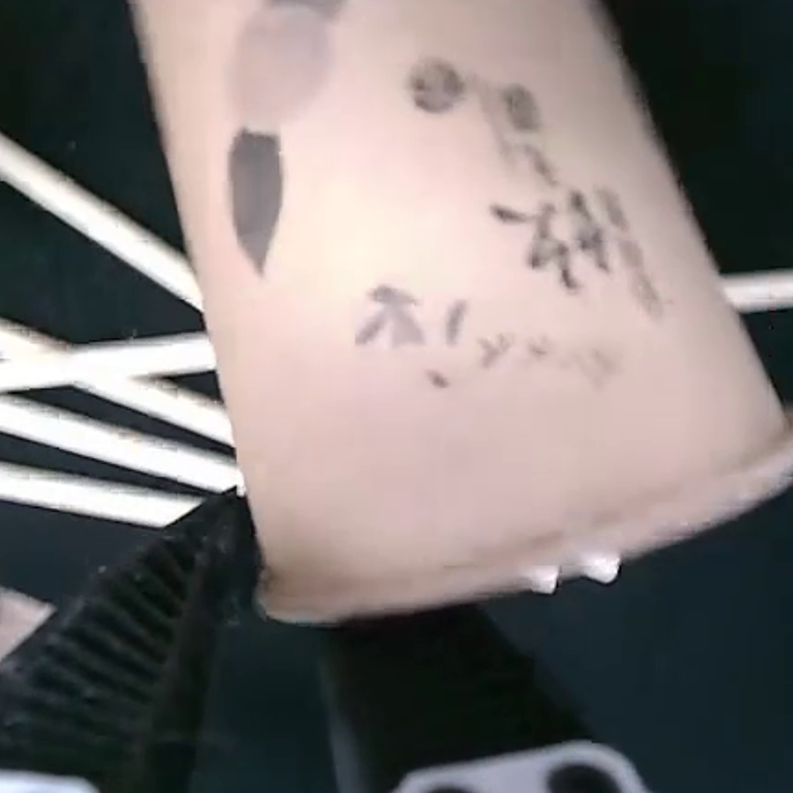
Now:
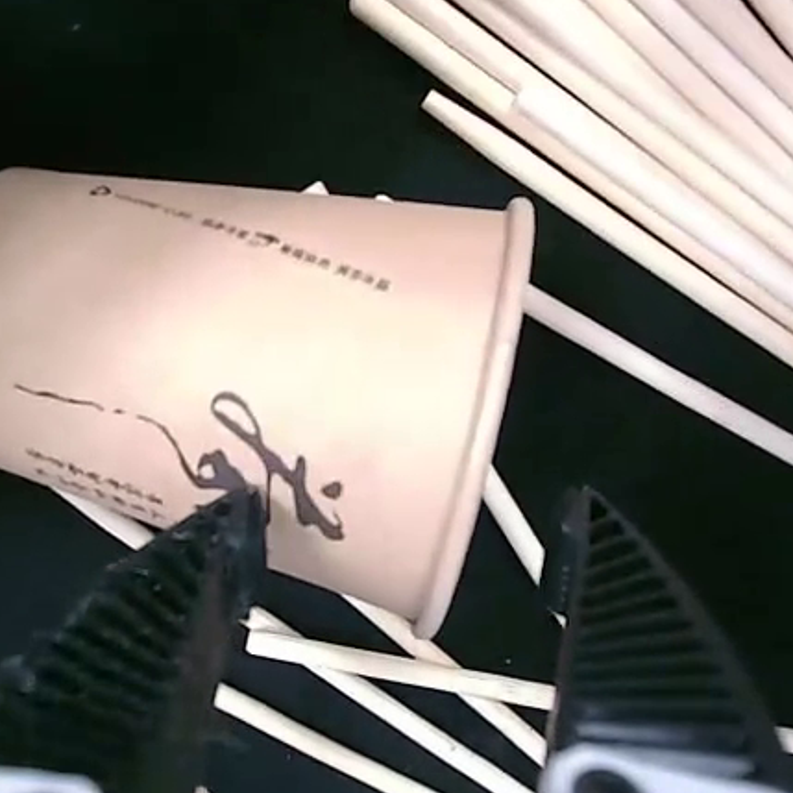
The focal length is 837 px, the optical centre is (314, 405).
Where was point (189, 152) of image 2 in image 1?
out of view
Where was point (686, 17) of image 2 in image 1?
out of view
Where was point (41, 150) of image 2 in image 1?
out of view
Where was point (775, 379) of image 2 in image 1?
out of view
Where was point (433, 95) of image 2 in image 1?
out of view
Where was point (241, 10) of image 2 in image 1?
out of view
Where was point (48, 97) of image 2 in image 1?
out of view
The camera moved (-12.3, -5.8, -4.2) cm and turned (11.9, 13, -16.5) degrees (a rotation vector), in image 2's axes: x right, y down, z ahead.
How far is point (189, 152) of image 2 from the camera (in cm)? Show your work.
Match in image 1: out of view, so can't triangulate
Depth by eye ≈ 16.8 cm
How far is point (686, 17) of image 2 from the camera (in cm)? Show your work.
Match in image 1: out of view, so can't triangulate
Depth by eye ≈ 16.0 cm
